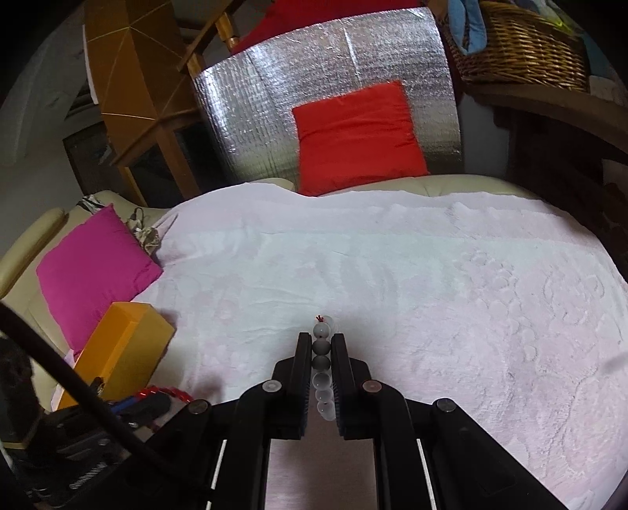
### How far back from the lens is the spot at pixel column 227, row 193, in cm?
65 centimetres.

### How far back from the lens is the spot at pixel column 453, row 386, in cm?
17 centimetres.

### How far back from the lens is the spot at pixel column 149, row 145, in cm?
72 centimetres.

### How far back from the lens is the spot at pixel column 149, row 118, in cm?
64 centimetres.

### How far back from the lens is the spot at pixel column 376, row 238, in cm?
36 centimetres.

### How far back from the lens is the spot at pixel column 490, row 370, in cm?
17 centimetres.

